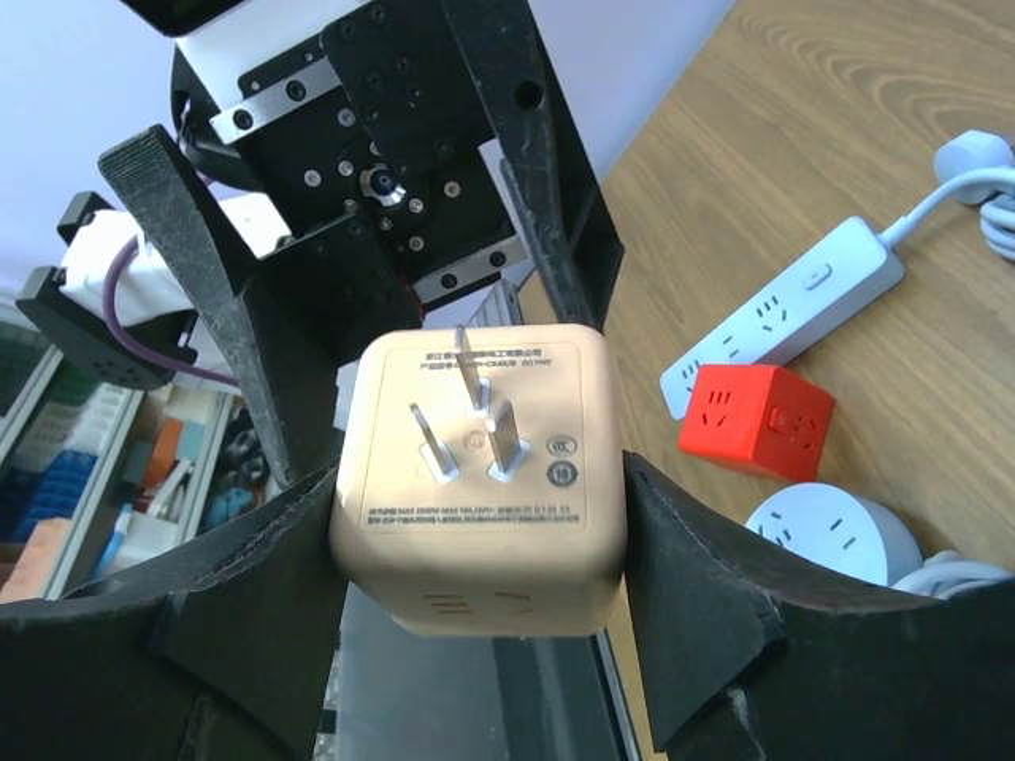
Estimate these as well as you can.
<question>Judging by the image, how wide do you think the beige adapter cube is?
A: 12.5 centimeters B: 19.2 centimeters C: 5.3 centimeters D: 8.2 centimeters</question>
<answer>C</answer>
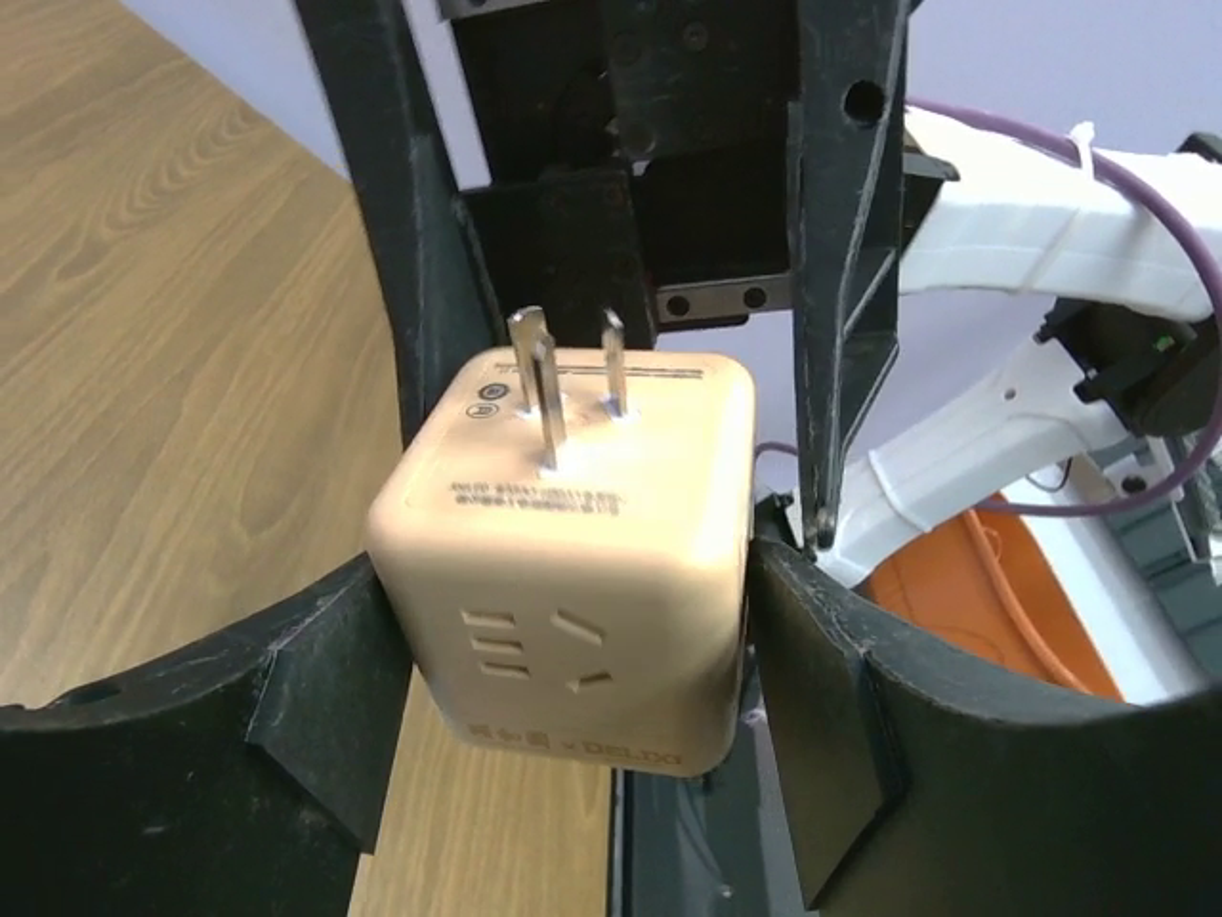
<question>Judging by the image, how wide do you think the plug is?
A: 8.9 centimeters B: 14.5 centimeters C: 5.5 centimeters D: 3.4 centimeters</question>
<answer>C</answer>
